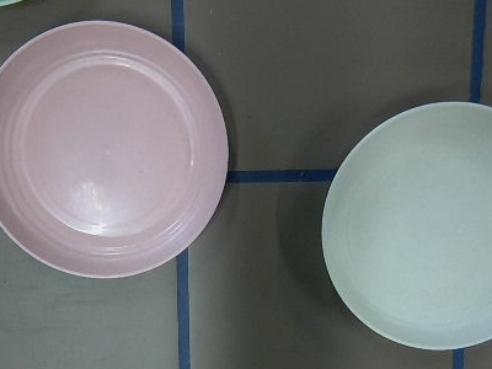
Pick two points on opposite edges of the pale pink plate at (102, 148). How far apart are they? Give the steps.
Actual size: about 20.2 cm
Edge pixels: (100, 21), (100, 277)
Size in pixels = 277 - 21 = 256 px
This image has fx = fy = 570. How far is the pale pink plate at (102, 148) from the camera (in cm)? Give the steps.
Distance from the camera = focal length * actual size / size in pixels = 570 * 20.2 / 256 = 45.0 cm
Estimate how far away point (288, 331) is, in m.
0.50
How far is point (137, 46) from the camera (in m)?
0.45
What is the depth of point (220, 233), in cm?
48.8
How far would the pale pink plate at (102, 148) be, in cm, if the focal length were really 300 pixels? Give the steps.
Distance from the camera = focal length * actual size / size in pixels = 300 * 20.2 / 256 = 23.7 cm
